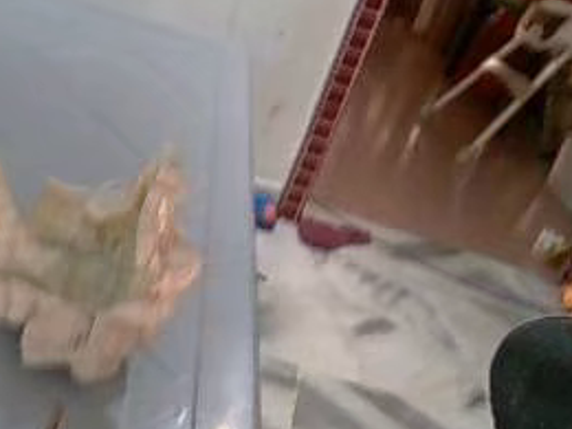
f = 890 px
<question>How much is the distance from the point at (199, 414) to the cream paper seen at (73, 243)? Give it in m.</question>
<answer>0.086</answer>
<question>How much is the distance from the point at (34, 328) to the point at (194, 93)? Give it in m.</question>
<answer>0.409</answer>
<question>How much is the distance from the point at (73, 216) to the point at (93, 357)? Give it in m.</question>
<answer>0.074</answer>
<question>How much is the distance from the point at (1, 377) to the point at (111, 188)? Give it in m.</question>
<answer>0.111</answer>
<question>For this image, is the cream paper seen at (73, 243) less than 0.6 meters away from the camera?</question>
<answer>yes</answer>
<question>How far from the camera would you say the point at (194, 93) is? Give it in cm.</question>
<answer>69.8</answer>
